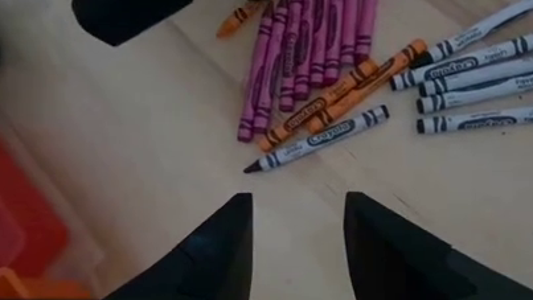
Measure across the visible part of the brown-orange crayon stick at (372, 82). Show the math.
Real size ≈ 8.3 cm
Opposite edges: (308, 130), (425, 43)
Size in the image = √((425 - 308)² + (130 - 43)²) = 146 px
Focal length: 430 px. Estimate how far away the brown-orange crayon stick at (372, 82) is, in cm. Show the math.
Distance = focal length · real size / size in the image = 430 · 8.3 / 146 = 24.4 cm
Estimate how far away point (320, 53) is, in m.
0.260
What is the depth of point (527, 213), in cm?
22.3
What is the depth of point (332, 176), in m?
0.251
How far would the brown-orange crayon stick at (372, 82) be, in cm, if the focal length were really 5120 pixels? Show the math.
Distance = focal length · real size / size in the image = 5120 · 8.3 / 146 = 291.1 cm
